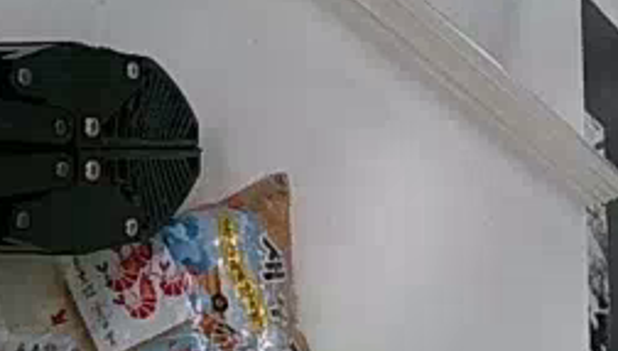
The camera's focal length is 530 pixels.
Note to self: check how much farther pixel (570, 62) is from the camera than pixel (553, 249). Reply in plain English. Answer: Taking pixel (553, 249) as the reference, pixel (570, 62) is farther away by 12.7 centimetres.
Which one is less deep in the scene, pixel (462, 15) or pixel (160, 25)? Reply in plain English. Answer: Of pixel (160, 25) and pixel (462, 15), the one nearer the lens is pixel (160, 25).
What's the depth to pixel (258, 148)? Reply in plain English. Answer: The distance between the lens and pixel (258, 148) is 27.9 centimetres.
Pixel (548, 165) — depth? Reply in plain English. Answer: In camera coordinates, pixel (548, 165) has a depth of 42.8 centimetres.
